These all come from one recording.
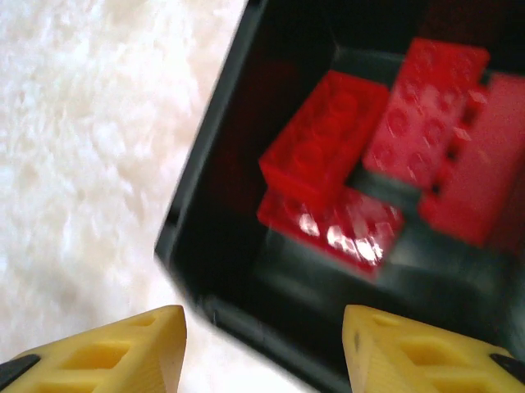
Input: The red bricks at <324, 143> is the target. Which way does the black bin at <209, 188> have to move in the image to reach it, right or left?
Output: right
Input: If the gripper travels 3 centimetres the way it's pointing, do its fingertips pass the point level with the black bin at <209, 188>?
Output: no
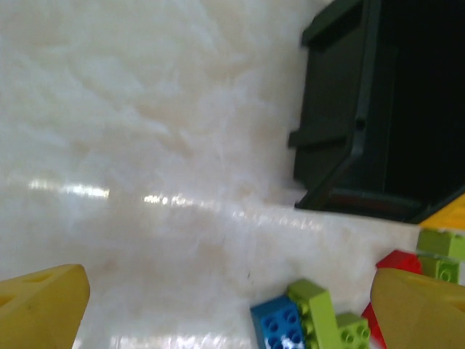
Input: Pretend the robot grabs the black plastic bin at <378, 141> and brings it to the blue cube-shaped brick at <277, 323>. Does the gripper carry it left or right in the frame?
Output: left
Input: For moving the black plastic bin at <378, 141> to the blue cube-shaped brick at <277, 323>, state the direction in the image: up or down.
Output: down
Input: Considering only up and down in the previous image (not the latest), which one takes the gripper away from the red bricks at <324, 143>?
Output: down
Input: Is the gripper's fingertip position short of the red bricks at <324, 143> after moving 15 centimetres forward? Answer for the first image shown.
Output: no
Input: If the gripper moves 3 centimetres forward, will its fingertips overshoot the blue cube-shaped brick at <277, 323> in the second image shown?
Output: no
